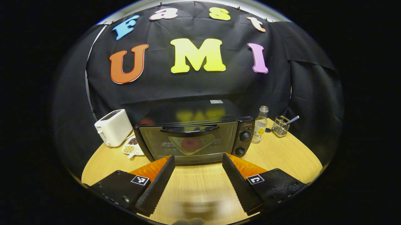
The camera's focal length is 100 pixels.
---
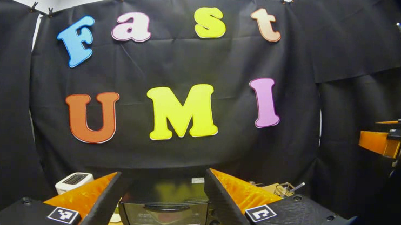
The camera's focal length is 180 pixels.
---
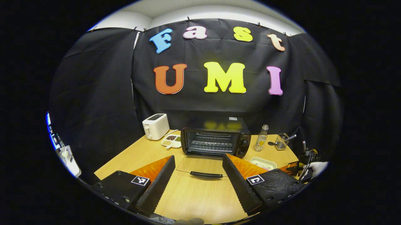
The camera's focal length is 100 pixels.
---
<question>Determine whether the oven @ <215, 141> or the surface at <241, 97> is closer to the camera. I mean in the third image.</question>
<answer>The oven @ <215, 141>.</answer>
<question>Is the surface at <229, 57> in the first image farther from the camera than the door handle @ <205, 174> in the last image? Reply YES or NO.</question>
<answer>YES.</answer>
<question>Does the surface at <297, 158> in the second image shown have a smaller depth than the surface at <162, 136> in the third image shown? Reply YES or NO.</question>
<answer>NO.</answer>
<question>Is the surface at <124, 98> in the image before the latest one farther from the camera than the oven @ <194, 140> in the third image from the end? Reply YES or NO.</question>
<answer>YES.</answer>
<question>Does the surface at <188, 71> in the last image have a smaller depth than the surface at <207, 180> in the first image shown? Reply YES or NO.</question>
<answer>NO.</answer>
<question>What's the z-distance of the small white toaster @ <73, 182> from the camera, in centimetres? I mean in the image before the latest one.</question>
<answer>53.2 cm.</answer>
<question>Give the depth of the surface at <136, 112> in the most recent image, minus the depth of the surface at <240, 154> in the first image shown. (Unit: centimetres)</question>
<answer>56.2 cm.</answer>
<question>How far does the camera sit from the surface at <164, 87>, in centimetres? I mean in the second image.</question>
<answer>82.9 cm.</answer>
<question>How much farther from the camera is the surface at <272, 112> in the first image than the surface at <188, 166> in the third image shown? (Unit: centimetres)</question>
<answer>26.9 cm.</answer>
